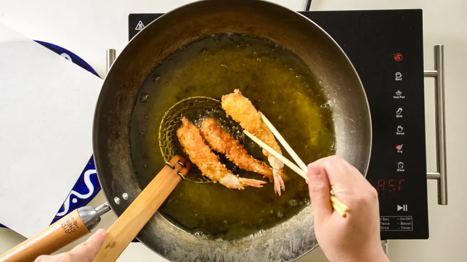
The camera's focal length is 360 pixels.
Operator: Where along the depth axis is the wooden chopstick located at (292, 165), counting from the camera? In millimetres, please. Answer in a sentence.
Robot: The range from the camera to the wooden chopstick located at (292, 165) is 405 mm.
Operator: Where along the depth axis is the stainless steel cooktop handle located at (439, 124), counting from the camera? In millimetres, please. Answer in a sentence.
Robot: The range from the camera to the stainless steel cooktop handle located at (439, 124) is 449 mm.
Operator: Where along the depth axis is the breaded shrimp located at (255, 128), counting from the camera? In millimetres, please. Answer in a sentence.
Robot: The range from the camera to the breaded shrimp located at (255, 128) is 456 mm.
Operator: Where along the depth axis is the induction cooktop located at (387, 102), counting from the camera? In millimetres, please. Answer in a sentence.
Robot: The range from the camera to the induction cooktop located at (387, 102) is 453 mm.
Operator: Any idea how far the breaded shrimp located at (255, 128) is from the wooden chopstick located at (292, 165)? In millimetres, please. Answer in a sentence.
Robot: The estimated distance from the wooden chopstick located at (292, 165) to the breaded shrimp located at (255, 128) is 76 mm.
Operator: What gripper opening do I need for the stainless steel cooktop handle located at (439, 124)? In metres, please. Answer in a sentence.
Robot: A grasp on the stainless steel cooktop handle located at (439, 124) requires a jaw opening of about 0.011 m.
